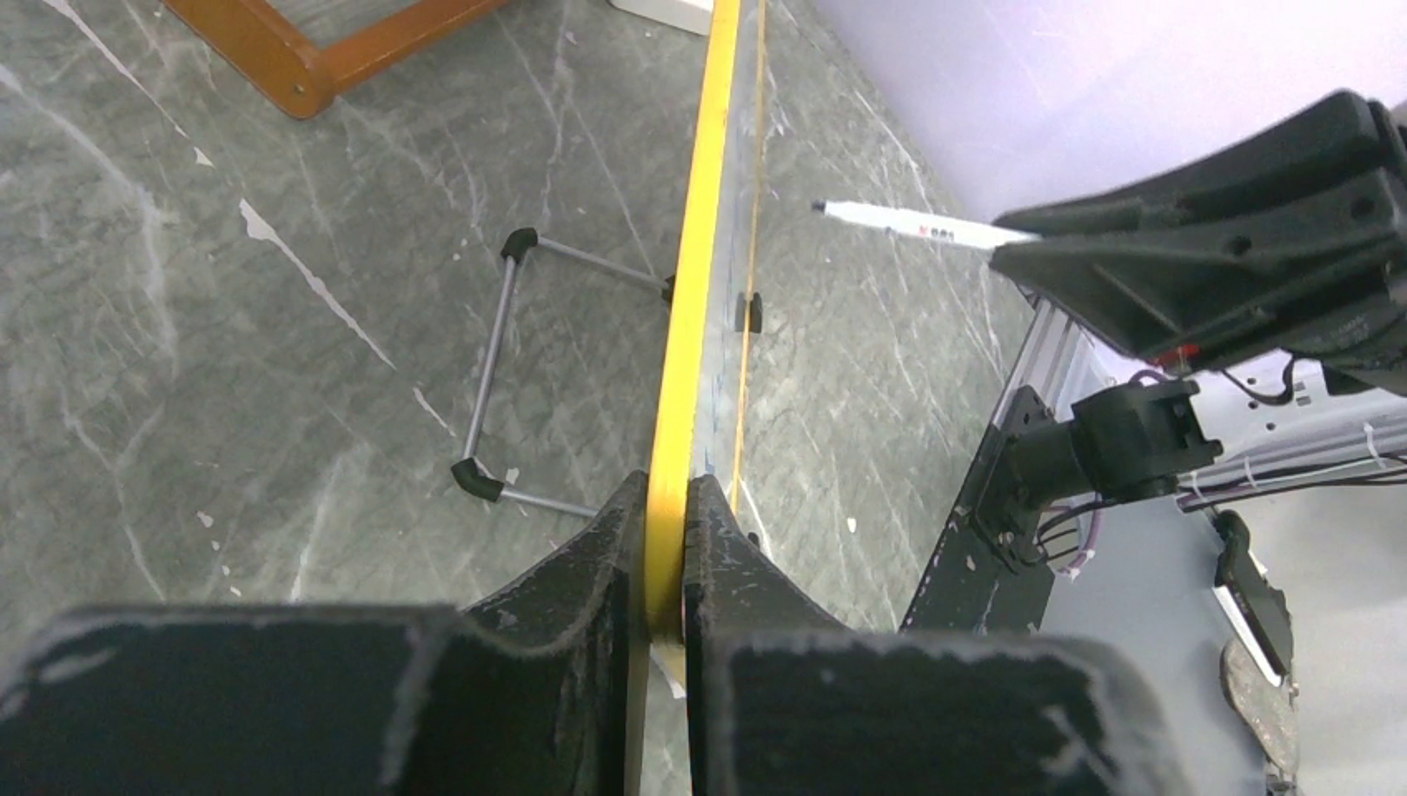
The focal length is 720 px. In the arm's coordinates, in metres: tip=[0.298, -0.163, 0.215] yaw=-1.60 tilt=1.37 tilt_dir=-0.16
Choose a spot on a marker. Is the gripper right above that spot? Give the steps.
Marker: at (949, 231)
Spot straight below the gripper: (406, 612)
Error right in the picture ≈ 0.132 m
Error up in the picture ≈ 0.136 m
Picture right, in the arm's axes = (cos(yaw), sin(yaw)) = (cos(-1.60), sin(-1.60)) = (-0.029, -1.000)
Picture up, in the arm's axes = (-sin(yaw), cos(yaw)) = (1.000, -0.029)
Move = error right * picture right + error up * picture up = 0.132 * (-0.029, -1.000) + 0.136 * (1.000, -0.029) = (0.132, -0.136) m
Goal = tip + move = (0.298, -0.163) + (0.132, -0.136) = (0.430, -0.299) m
Length of the move = sqrt(0.132^2 + (-0.136)^2) = 0.190 m
Lined up (within 0.02 m)? 0.190 >= 0.02, so no
